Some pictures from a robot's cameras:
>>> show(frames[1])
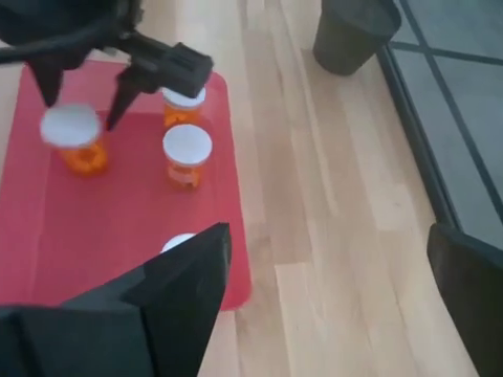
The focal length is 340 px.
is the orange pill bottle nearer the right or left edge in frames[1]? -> left
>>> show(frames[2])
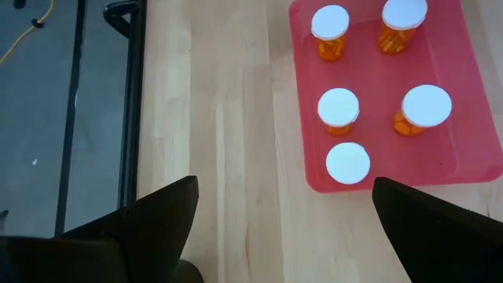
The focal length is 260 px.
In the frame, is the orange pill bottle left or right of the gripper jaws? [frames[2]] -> right
